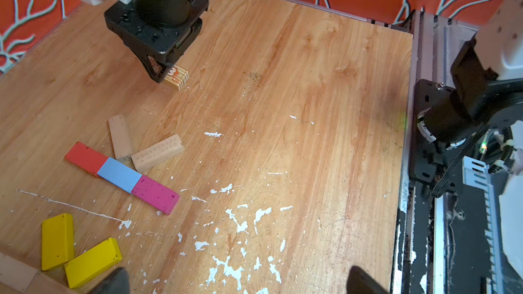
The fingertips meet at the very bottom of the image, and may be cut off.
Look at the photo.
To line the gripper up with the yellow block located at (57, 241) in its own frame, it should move 0.229 m left and 0.126 m down.
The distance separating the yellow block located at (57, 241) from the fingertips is 0.295 m.
